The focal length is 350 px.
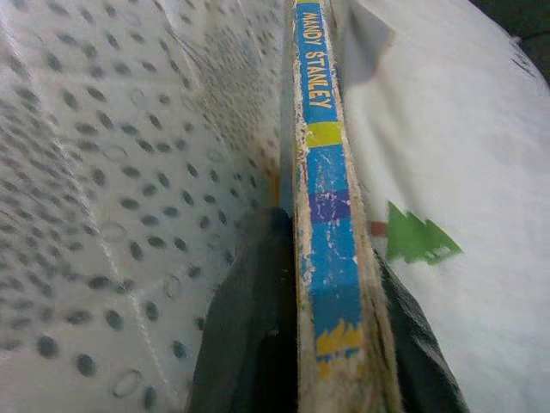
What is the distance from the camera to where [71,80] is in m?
0.151

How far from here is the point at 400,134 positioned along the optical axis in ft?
0.853

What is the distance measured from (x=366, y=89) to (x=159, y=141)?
0.669 ft

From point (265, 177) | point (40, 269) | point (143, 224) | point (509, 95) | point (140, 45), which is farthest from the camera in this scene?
point (509, 95)

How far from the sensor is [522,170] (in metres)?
0.244

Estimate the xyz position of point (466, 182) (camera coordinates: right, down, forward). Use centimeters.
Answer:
(12.6, -1.6, 23.1)

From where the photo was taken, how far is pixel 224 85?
236mm

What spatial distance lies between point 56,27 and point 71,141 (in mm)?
56

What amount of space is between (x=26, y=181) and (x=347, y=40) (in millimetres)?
352

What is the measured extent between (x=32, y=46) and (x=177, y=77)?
0.073 meters

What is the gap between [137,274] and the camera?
0.474 ft

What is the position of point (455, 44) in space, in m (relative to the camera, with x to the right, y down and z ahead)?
(0.166, -0.151, 0.323)

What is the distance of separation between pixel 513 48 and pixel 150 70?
0.361m

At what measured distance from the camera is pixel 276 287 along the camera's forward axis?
66 millimetres

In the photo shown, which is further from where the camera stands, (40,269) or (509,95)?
(509,95)

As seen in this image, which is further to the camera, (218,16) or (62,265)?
(218,16)

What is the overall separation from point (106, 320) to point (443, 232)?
189mm

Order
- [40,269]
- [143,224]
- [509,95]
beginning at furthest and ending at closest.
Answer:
[509,95]
[143,224]
[40,269]

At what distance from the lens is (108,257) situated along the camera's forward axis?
0.453ft

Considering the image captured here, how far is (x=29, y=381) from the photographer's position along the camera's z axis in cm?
10.8

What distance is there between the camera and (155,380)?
0.136 m

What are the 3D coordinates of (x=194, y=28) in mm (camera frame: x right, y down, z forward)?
(-56, -118, 230)

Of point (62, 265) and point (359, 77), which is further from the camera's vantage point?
point (359, 77)
